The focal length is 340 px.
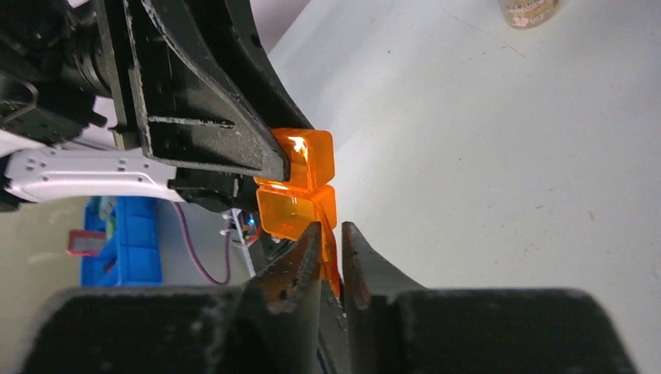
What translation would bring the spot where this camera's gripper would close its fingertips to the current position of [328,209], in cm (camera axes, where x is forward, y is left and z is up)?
(1.9, 0.2, 0.6)

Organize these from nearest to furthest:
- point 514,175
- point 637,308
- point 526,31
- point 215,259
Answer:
point 637,308 < point 514,175 < point 526,31 < point 215,259

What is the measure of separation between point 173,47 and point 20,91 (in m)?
0.160

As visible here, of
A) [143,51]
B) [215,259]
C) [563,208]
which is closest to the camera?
[143,51]

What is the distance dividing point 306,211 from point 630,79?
30.2cm

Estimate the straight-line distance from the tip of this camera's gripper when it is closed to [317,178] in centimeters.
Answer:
2.5

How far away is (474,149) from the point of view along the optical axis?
1.139 feet

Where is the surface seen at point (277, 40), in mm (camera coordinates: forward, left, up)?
(681, 115, 301)

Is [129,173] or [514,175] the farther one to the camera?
[129,173]

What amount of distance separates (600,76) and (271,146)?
1.006ft

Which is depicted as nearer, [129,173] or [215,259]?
[129,173]

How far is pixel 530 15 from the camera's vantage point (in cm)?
32.2

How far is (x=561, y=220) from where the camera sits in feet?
0.931

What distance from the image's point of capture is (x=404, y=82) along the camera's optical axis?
424 millimetres

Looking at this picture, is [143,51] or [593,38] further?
[593,38]

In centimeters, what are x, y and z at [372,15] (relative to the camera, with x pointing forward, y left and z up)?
(48.9, -5.8, 25.3)

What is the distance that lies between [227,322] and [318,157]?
0.419 ft

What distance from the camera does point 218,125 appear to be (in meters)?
0.163

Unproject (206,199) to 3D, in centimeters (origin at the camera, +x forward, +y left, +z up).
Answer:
(42.3, 15.9, -1.4)

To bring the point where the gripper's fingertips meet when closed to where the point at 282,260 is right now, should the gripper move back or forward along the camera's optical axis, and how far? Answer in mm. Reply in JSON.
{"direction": "back", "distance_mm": 53}

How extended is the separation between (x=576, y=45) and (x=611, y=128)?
89mm

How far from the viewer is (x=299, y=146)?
154mm

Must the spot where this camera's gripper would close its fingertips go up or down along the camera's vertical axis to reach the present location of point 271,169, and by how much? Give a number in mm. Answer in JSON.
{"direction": "up", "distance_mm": 26}

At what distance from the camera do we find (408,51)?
43.1 cm

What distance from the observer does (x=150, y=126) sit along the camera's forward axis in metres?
0.172

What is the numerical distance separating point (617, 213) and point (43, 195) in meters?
0.601

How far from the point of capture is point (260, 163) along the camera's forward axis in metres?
0.160
